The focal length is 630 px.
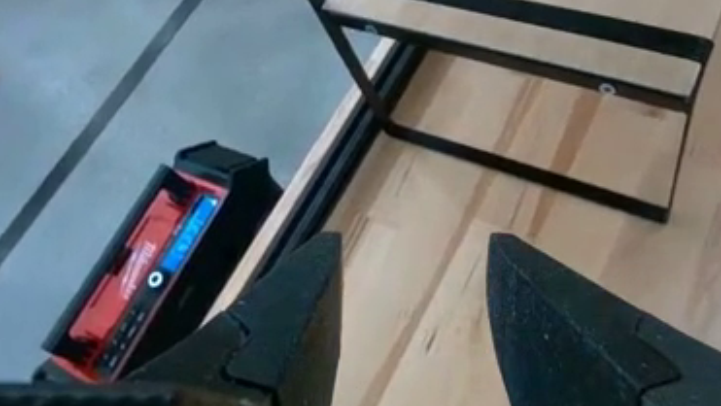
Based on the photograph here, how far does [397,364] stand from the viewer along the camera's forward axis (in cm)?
39.9

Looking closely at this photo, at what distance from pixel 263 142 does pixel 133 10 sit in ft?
2.733

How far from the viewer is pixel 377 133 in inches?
18.84

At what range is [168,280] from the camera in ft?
3.390

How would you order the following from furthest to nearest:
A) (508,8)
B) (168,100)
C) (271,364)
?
(168,100)
(508,8)
(271,364)

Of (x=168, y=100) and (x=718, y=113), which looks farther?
(x=168, y=100)

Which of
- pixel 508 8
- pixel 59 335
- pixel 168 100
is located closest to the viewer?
pixel 508 8

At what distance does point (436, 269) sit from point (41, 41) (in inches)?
84.79

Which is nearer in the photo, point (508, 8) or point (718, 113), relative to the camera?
point (508, 8)

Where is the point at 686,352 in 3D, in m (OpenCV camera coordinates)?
(0.034, 0.015, 0.066)

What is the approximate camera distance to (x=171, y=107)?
1794 millimetres

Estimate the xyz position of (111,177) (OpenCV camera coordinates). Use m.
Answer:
(-0.687, -0.072, 1.741)

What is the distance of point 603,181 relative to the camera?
41.1 cm

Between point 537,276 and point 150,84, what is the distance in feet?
6.357

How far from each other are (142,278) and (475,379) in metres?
0.791

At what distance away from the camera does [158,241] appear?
107.1 cm

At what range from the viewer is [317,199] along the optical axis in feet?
1.495

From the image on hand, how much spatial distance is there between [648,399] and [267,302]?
43 millimetres

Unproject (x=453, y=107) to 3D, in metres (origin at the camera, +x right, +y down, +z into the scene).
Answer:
(0.070, -0.072, 0.469)

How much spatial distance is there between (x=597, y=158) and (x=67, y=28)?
7.052 ft

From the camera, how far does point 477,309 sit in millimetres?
399

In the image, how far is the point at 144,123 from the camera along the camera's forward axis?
5.916 ft

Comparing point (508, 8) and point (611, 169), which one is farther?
point (611, 169)
